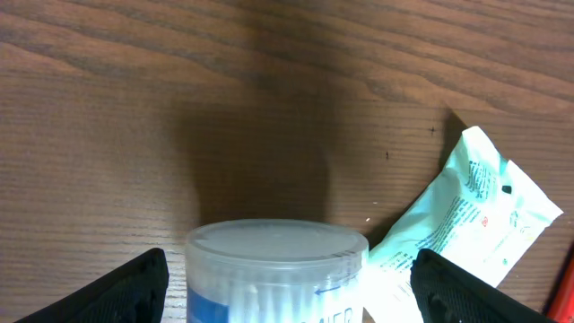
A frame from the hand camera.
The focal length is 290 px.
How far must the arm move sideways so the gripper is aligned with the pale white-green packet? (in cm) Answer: Right 10.7 cm.
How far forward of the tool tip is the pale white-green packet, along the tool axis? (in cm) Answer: About 6.0 cm.
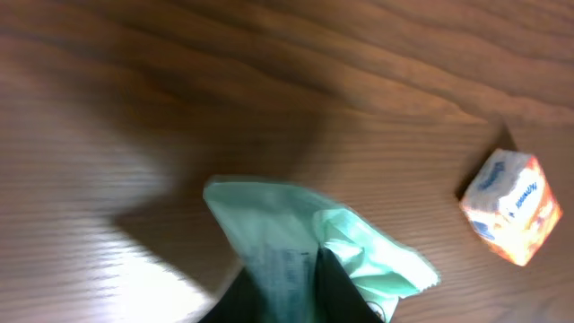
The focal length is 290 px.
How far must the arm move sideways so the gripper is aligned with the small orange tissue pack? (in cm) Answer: Right 13.8 cm.
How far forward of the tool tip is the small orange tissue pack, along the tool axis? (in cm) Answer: About 7.9 cm.
